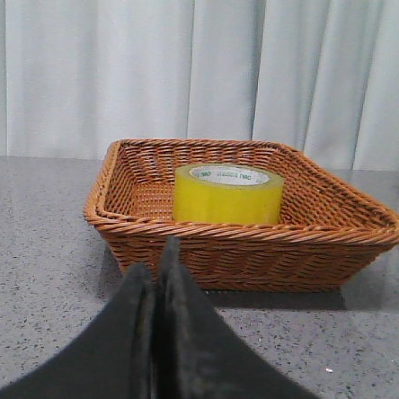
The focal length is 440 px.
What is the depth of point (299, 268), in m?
0.330
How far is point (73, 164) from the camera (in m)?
0.761
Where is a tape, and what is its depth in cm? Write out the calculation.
Pixel: (227, 193)
Opposite edges: (173, 192), (283, 196)
Size in pixels = sqrt((283 - 173)^2 + (196 - 192)^2) = 110 px
Actual size ≈ 10.8 cm
Distance from the camera = focal length * actual size / size in pixels = 440 * 10.8 / 110 = 43.2 cm
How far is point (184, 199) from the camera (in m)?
0.435
